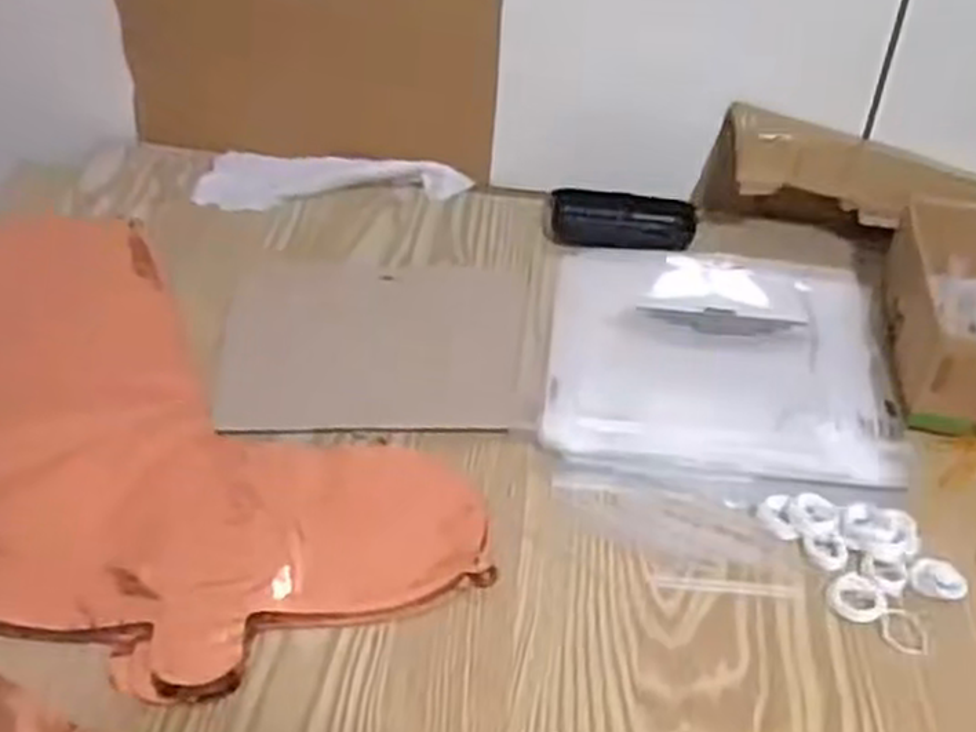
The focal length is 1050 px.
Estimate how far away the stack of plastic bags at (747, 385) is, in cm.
68.2
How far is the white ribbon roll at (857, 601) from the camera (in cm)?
53.1
